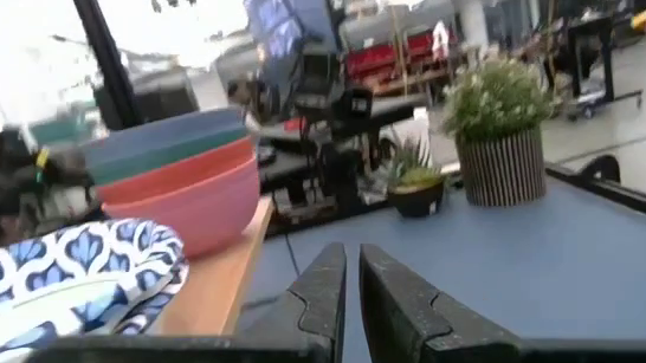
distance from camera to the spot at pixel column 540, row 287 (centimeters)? 42.9
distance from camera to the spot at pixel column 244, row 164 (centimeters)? 46.5
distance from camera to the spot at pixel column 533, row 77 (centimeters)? 58.5
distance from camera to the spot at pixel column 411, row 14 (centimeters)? 352.9
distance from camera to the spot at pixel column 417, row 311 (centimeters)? 6.5
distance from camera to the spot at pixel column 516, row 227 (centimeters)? 58.0
